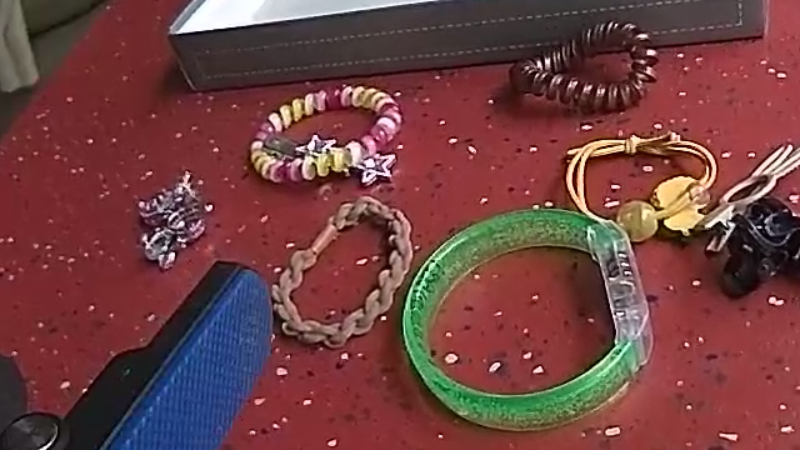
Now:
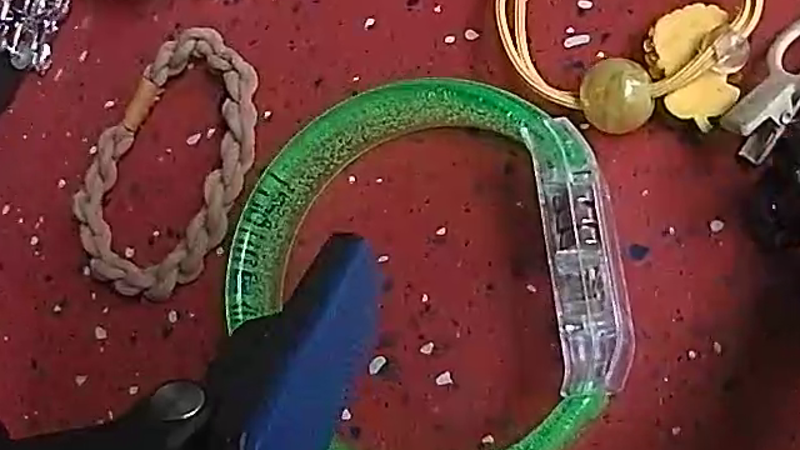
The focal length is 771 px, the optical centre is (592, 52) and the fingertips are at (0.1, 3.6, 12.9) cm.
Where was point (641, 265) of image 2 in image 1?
[655, 304]
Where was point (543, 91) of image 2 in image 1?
[594, 218]
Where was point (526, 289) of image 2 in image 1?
[588, 321]
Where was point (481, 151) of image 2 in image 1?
[558, 258]
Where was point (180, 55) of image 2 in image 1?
[354, 213]
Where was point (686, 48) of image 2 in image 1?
[675, 195]
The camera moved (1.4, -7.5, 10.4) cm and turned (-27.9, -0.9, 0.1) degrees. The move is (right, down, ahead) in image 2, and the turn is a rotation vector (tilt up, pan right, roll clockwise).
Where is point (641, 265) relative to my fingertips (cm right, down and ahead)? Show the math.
Match in image 1: (655, 304)
Lens distortion: small
Without the rotation = (655, 304) rotated by (27.9, 0.9, -0.1) degrees = (665, -81)
Disparity in y = -81 - 265 = -346 px
Pixels from centre = -81 - 52 = -133 px
Depth = (focal length × move down - pixels from centre × move ahead) / disparity = (771 × (-7.5) - (-133) × 10.4) / (-346) = (-5782.5 - (-1383.2)) / (-346) = -4399.3 / (-346) = 12.7 cm
Right of the camera = (x - centre x) × depth / focal length = (641 - 592) × 12.7 / 771 = 0.8 cm
Down from the camera = (y - centre y) × depth / focal length = (265 - 52) × 12.7 / 771 = 3.5 cm
From the fingertips = (right, down, depth) - fingertips = (0.8, 3.5, 12.7) - (0.1, 3.6, 12.9) = (0.7, -0.1, -0.2) cm
Between the fingers? yes
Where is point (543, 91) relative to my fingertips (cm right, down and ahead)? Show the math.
Match in image 1: (594, 218)
Lens distortion: small
Without the rotation = (594, 218) rotated by (27.9, 0.9, -0.1) degrees = (606, -165)
Disparity in y = -165 - 91 = -256 px
Pixels from centre = -165 - 52 = -217 px
Depth = (focal length × move down - pixels from centre × move ahead) / disparity = (771 × (-7.5) - (-217) × 10.4) / (-256) = (-5782.5 - (-2256.8)) / (-256) = -3525.7 / (-256) = 13.8 cm
Right of the camera = (x - centre x) × depth / focal length = (543 - 592) × 13.8 / 771 = -0.9 cm
Down from the camera = (y - centre y) × depth / focal length = (91 - 52) × 13.8 / 771 = 0.7 cm
From the fingertips = (right, down, depth) - fingertips = (-0.9, 0.7, 13.8) - (0.1, 3.6, 12.9) = (-1.0, -2.9, 0.9) cm
Between the fingers? no
